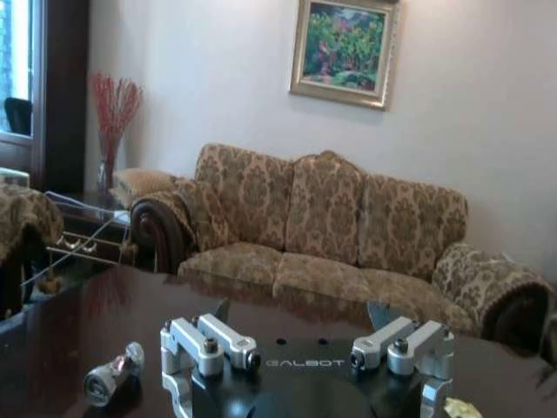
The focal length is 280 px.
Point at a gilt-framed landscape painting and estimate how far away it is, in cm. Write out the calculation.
Position in the image: (345, 37)
Edge pixels: (295, 44), (393, 55)
Apparent span = sqrt((393 - 295)^2 + (55 - 44)^2) = 99 px
Actual span ≈ 80.7 cm
Distance from the camera = focal length * actual span / apparent span = 280 * 80.7 / 99 = 228.2 cm
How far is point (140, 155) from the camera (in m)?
2.559
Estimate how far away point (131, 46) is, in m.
2.501
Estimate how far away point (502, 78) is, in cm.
228.1
